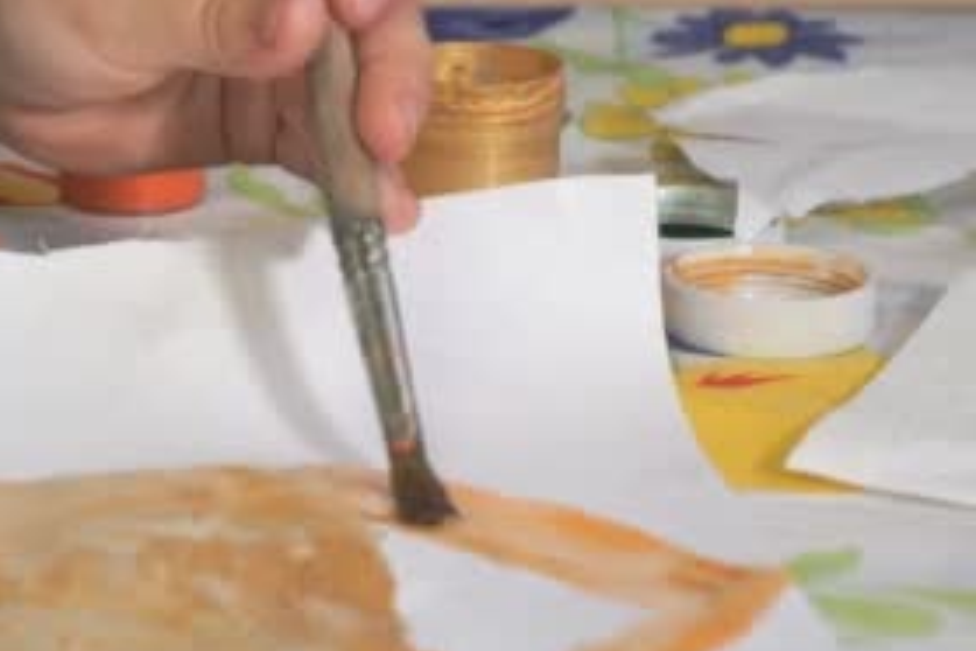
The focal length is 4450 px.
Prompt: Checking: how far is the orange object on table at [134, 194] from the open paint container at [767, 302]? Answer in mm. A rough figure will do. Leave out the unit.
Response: 146

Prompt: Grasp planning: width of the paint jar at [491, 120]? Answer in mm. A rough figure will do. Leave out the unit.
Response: 37

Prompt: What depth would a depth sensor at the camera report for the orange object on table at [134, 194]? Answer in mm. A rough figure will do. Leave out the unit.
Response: 900

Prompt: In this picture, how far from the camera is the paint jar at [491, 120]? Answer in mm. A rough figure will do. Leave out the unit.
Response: 853

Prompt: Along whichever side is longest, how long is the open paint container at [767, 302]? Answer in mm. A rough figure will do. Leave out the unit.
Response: 39

